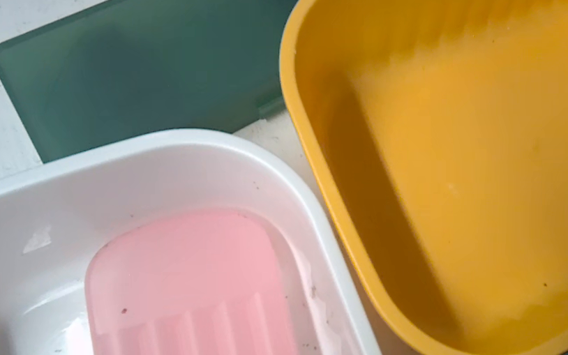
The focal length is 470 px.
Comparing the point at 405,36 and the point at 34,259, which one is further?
the point at 405,36

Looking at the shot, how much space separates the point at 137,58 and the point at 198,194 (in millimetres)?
73

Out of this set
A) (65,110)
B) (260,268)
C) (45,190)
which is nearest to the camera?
(45,190)

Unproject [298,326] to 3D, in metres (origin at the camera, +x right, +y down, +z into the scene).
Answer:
(0.007, 0.059, 0.196)

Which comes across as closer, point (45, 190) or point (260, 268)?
point (45, 190)

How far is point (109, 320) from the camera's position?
7.71 inches

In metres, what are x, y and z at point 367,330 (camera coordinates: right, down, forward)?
(0.028, 0.047, 0.147)

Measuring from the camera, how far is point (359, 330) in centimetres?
14.7

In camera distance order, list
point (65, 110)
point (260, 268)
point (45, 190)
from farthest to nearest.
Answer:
point (65, 110), point (260, 268), point (45, 190)

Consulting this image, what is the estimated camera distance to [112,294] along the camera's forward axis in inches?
7.85

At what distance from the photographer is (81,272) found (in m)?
0.219

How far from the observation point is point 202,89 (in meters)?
0.236

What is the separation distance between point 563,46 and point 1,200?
0.274 metres

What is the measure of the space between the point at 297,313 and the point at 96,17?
15.5 centimetres

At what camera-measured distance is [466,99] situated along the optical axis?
9.65 inches

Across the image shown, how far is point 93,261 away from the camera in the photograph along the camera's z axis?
20.4 centimetres

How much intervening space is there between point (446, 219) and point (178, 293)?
127 mm

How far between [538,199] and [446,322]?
80mm

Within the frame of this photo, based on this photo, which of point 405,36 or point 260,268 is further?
point 405,36

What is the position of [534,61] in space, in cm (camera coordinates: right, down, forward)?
(14.2, -6.2, 25.1)

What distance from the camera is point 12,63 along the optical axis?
23.6 cm

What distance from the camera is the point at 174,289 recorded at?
199mm

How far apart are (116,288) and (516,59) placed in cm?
22.7
